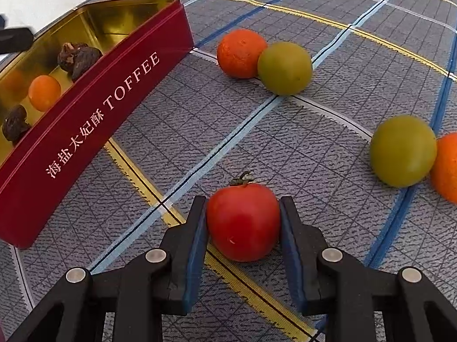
Measured across, the large red tomato comes to 3.1 cm.
Seen from the camera, the green fruit at column 403, row 144 lies at a depth of 11.0 cm.
